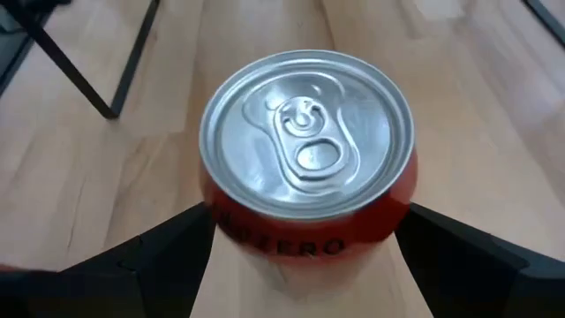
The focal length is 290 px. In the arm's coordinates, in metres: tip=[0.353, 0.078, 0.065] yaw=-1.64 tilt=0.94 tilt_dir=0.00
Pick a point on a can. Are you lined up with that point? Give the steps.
Can: pixel (309, 153)
Spot straight below the gripper: (307, 209)
Error right in the picture ≈ 0.001 m
Error up in the picture ≈ 0.000 m
Picture right, in the arm's axes = (cos(yaw), sin(yaw)) = (cos(-1.64), sin(-1.64)) = (-0.069, -0.998)
Picture up, in the arm's axes = (-sin(yaw), cos(yaw)) = (0.998, -0.069)
Move = error right · picture right + error up · picture up = 0.001 · (-0.069, -0.998) + 0.000 · (0.998, -0.069) = (0.000, -0.001) m
Goal = tip + move = (0.353, 0.078) + (0.000, -0.001) = (0.353, 0.077) m
Distance to move = √(0.000² + (-0.001)²) = 0.001 m
Lined up (within 0.02 m)? 0.001 < 0.02, so yes
